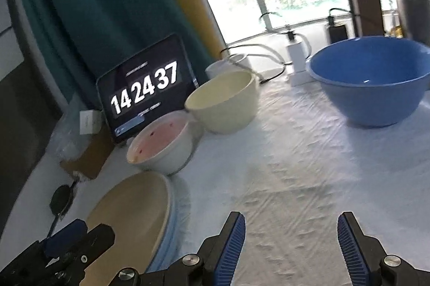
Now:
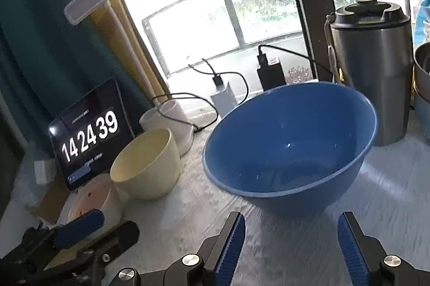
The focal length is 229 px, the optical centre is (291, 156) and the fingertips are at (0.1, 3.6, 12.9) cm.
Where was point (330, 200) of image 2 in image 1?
[401, 117]
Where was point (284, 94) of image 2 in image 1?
[360, 43]
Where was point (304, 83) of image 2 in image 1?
[374, 36]
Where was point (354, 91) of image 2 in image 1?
[415, 42]
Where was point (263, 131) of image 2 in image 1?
[344, 70]
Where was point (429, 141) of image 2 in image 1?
out of view
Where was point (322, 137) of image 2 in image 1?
[389, 77]
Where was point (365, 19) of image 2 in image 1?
out of view
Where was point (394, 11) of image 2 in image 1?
out of view
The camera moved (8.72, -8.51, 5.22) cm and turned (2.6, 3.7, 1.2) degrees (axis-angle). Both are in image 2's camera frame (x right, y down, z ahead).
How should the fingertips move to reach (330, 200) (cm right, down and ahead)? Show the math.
Match in image 1: (401, 117)
Lens distortion: too large to triangulate
Depth by eye ≈ 19.6 cm
Right of the camera ≈ 3.5 cm
Down from the camera ≈ 3.9 cm
Offset = (right, down, depth) - fingertips = (3.5, 3.9, 19.6) - (0.1, 3.6, 12.9) = (3.4, 0.3, 6.7) cm
Between the fingers? no
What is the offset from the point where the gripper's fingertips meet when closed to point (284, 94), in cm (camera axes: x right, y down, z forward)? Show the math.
Match in image 1: (360, 43)
Lens distortion: too large to triangulate
Depth by eye ≈ 26.5 cm
Right of the camera ≈ -0.7 cm
Down from the camera ≈ -7.4 cm
Offset = (right, down, depth) - fingertips = (-0.7, -7.4, 26.5) - (0.1, 3.6, 12.9) = (-0.8, -11.0, 13.6) cm
Between the fingers? no
